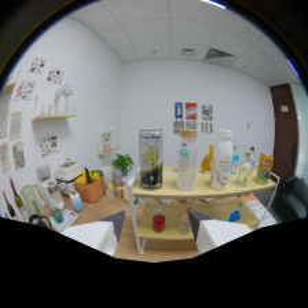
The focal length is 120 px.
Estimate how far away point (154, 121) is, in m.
2.015
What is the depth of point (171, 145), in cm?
207.1
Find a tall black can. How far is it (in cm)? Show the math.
Pixel: (150, 158)
Edge pixels: (151, 129), (151, 187)
Size in pixels = 187 - 129 = 58 px
Physical size ≈ 13.2 cm
Distance = focal length × physical size / size in pixels = 120 × 13.2 / 58 = 27.3 cm
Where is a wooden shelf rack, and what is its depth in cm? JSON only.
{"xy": [200, 191], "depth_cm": 26.7}
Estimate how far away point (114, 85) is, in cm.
162.6
